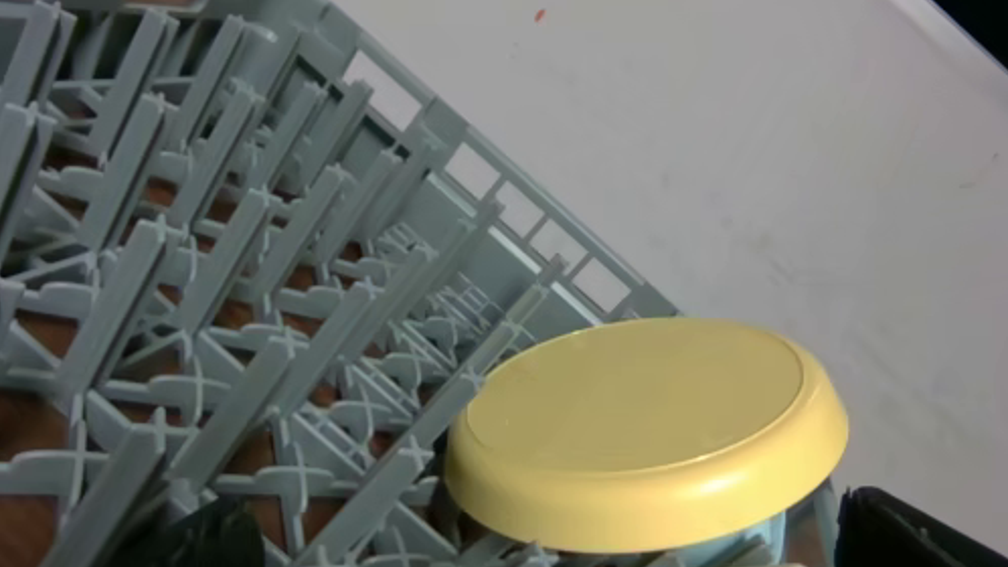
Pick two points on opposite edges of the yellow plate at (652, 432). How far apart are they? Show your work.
Real size ≈ 16.6 cm
Opposite edges: (447, 455), (844, 415)
Size in the image = √((844 - 447)² + (455 - 415)²) = 399 px
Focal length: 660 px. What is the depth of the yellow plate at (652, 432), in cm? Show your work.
Depth = focal length · real size / size in the image = 660 · 16.6 / 399 = 27.5 cm
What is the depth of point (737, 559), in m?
0.319
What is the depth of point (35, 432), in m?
0.222
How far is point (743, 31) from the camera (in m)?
0.540
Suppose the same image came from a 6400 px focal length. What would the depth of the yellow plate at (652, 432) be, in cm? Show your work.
Depth = focal length · real size / size in the image = 6400 · 16.6 / 399 = 266.3 cm
